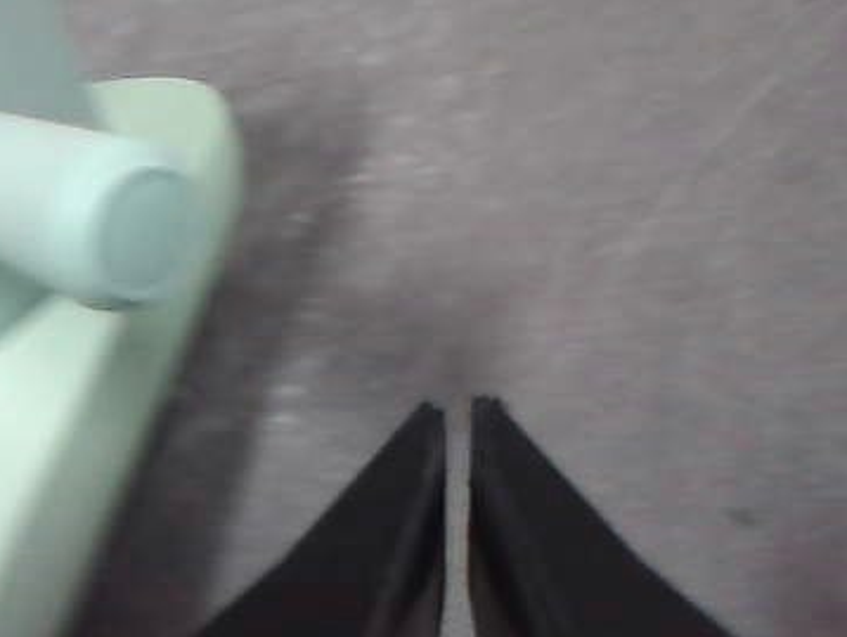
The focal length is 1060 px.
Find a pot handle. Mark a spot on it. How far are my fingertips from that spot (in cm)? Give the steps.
Where the fingertips would meet: pixel (460, 437), depth ≈ 12.3 cm
Pot handle: pixel (34, 200), depth ≈ 18.7 cm
Ahead = object depth - fingertip depth = 18.7 - 12.3 = 6.4 cm
Right of the fingertips ≈ -7.4 cm
Down from the fingertips ≈ -2.6 cm
Distance = √(ahead² + right² + down²) = √(6.4² + (-7.4)² + (-2.6)²) = 10.1 cm
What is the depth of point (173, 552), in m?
0.269
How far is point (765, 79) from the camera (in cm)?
38.8
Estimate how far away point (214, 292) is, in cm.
35.5
